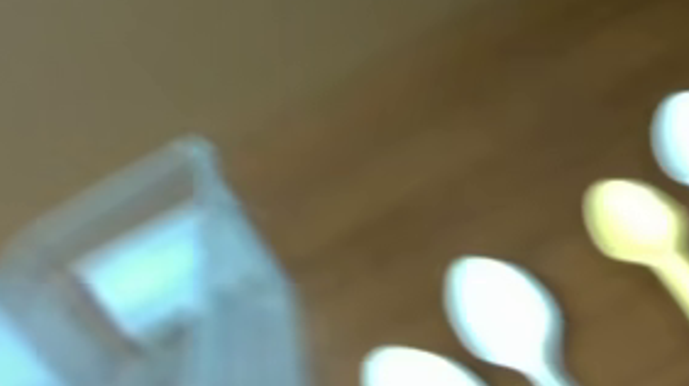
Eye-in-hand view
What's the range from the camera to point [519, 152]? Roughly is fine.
About 44 cm.
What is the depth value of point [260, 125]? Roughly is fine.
About 64 cm.
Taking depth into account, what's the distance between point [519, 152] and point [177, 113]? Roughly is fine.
About 29 cm.
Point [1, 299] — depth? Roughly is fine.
About 42 cm.
